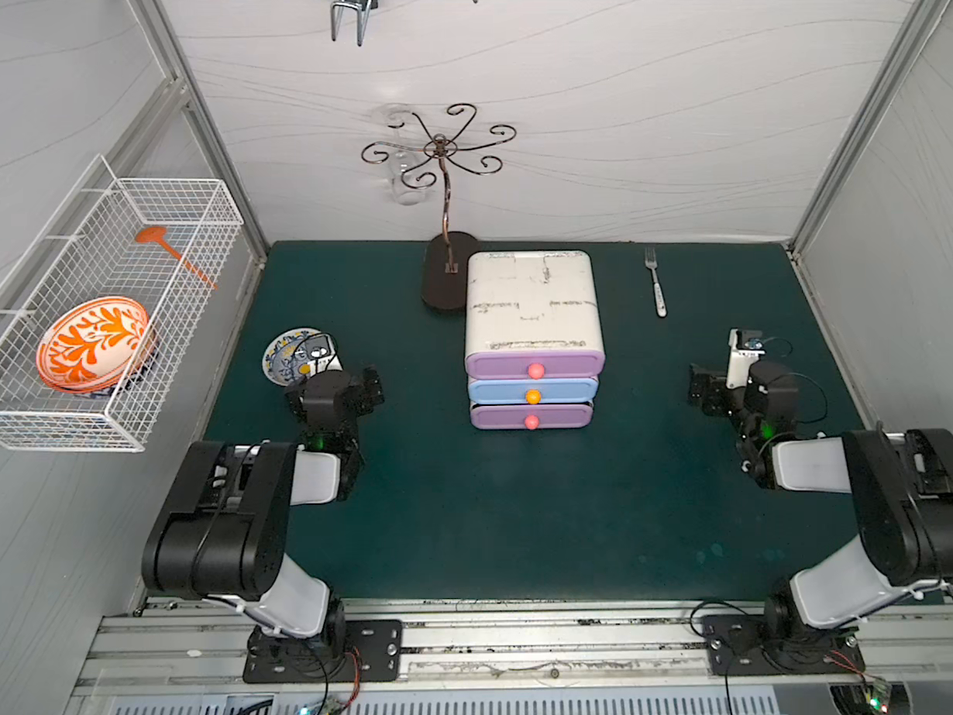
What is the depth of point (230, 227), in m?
0.790
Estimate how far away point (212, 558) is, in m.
0.447
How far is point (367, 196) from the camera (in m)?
1.157
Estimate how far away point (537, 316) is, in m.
0.828
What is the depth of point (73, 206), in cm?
72.2
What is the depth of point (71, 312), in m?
0.633
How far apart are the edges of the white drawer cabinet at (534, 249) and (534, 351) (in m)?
0.178
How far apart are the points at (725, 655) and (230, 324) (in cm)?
103.2
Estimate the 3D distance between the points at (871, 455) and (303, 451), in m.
0.546
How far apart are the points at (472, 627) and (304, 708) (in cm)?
22.2
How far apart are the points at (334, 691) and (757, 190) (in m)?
1.116
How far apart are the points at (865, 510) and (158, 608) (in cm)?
90.6
